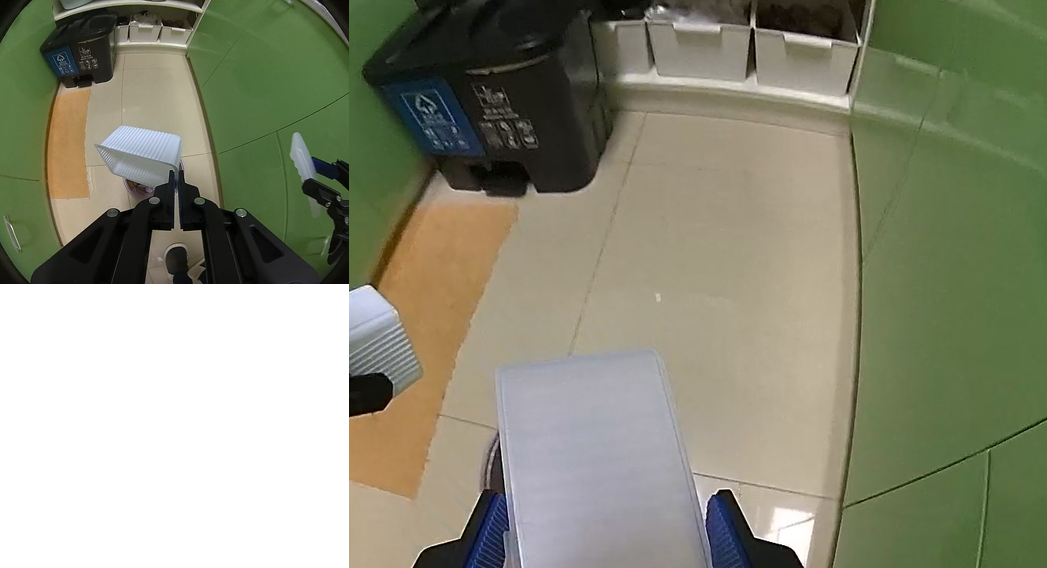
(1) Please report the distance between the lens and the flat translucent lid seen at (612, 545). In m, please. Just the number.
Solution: 0.107
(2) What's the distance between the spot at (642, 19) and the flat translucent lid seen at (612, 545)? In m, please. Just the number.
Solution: 1.005
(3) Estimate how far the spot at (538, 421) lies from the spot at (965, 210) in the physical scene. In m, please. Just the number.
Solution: 0.406
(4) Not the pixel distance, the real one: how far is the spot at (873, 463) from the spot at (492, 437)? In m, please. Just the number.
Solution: 0.571
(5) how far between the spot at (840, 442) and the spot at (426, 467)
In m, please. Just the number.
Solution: 0.672
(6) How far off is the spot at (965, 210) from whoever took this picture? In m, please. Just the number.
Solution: 0.391
